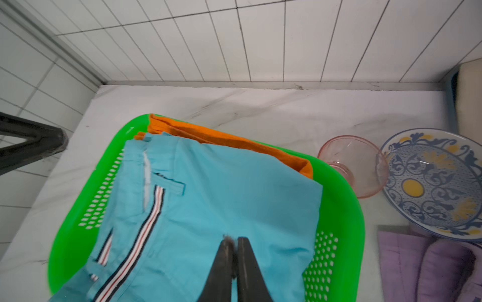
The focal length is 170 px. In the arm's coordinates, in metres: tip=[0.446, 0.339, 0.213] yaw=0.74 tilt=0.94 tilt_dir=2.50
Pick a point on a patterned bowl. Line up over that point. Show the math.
Patterned bowl: at (432, 188)
Spot straight below the gripper: (237, 247)
Gap right in the picture ≈ 0.226 m
Gap up in the picture ≈ 0.065 m
Picture right, in the arm's axes = (cos(yaw), sin(yaw)) = (cos(0.74), sin(0.74)) = (0.738, 0.674)
Picture up, in the arm's axes = (-sin(yaw), cos(yaw)) = (-0.674, 0.738)
Move = gap right × picture right + gap up × picture up = 0.226 × (0.738, 0.674) + 0.065 × (-0.674, 0.738) = (0.123, 0.200) m
New position = tip + move = (0.446, 0.339) + (0.123, 0.200) = (0.569, 0.539) m
Length of the move = √(0.123² + 0.200²) = 0.235 m
Lined up to begin with (within 0.02 m)? 0.235 ≥ 0.02, so no
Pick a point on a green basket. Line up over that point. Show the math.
Green basket: at (332, 273)
Spot straight below the gripper: (237, 247)
Gap right in the picture ≈ 0.068 m
Gap up in the picture ≈ -0.022 m
Picture right, in the arm's axes = (cos(yaw), sin(yaw)) = (cos(0.74), sin(0.74)) = (0.738, 0.674)
Picture up, in the arm's axes = (-sin(yaw), cos(yaw)) = (-0.674, 0.738)
Move = gap right × picture right + gap up × picture up = 0.068 × (0.738, 0.674) + (-0.022) × (-0.674, 0.738) = (0.065, 0.030) m
New position = tip + move = (0.446, 0.339) + (0.065, 0.030) = (0.511, 0.369) m
Length of the move = √(0.065² + 0.030²) = 0.072 m
Lined up to begin with (within 0.02 m)? 0.072 ≥ 0.02, so no
